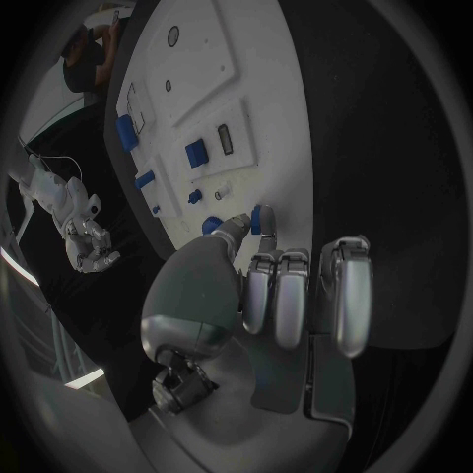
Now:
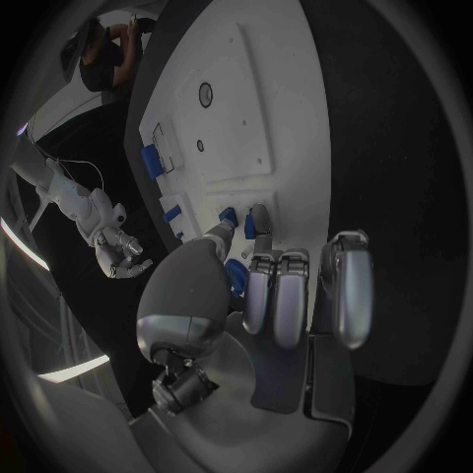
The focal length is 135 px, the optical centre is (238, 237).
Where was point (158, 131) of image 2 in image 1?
[131, 92]
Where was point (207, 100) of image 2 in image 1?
[175, 40]
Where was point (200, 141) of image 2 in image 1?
[168, 81]
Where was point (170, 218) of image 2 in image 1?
[143, 184]
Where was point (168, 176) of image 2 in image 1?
[142, 142]
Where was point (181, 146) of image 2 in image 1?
[153, 101]
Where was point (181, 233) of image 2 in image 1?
[157, 206]
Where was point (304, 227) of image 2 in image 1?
[281, 129]
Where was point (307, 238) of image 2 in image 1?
[287, 144]
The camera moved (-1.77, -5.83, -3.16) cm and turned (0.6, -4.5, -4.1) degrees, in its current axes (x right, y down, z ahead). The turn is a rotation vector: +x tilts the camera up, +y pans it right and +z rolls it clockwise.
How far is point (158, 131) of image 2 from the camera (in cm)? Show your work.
In image 1: (131, 92)
Lens distortion: too large to triangulate
Depth ≈ 17.0 cm
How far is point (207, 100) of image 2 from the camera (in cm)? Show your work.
In image 1: (175, 40)
Lens distortion: too large to triangulate
Depth ≈ 11.4 cm
